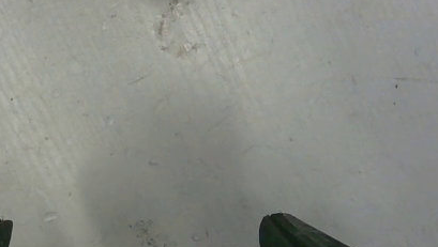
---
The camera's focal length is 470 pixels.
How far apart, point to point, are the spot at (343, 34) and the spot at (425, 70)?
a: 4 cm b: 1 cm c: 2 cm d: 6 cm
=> a: 4 cm
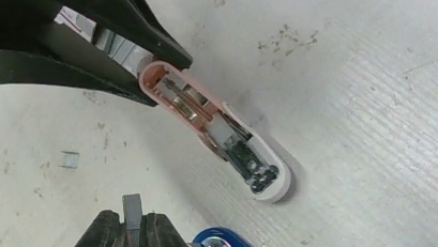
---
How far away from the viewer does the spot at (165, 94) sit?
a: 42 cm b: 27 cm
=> b: 27 cm
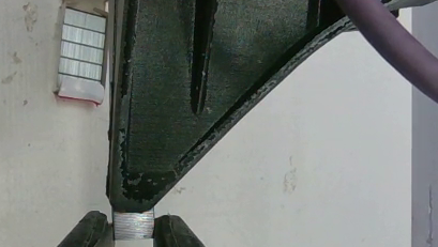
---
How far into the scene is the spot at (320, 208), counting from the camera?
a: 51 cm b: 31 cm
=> a: 51 cm
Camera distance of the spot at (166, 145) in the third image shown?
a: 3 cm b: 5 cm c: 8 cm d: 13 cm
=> d: 13 cm
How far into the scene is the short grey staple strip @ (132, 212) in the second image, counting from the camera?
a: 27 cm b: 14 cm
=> b: 14 cm
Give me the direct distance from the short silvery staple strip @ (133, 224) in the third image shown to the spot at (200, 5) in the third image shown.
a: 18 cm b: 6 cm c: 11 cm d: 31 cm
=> b: 6 cm
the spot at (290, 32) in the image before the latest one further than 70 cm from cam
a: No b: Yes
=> a: No
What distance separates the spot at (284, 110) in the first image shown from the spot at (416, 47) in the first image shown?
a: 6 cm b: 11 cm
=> a: 6 cm
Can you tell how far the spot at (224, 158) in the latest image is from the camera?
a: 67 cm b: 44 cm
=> b: 44 cm
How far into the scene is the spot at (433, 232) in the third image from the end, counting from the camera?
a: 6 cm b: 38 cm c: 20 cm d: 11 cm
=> c: 20 cm
